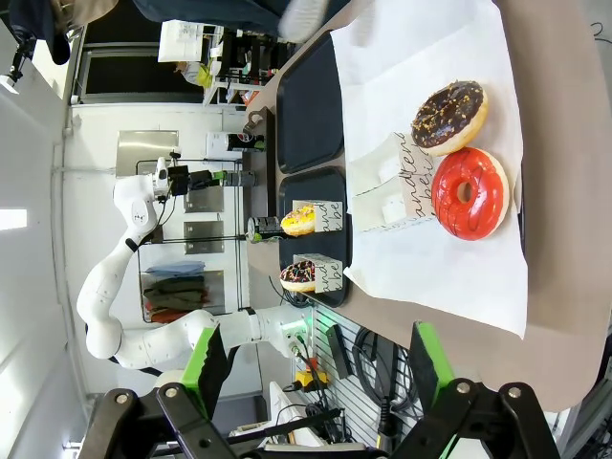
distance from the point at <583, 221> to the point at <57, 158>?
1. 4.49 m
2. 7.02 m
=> 1
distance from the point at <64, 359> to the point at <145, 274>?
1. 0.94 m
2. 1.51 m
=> 2
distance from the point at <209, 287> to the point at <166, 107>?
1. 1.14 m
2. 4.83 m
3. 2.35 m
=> 3
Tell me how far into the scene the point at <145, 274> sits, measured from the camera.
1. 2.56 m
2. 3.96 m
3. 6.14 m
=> 2
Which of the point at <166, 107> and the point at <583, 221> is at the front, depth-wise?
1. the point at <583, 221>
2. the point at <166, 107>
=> 1
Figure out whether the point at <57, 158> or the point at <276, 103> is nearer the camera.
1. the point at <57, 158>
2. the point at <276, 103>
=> 2
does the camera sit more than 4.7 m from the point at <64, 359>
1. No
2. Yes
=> 1
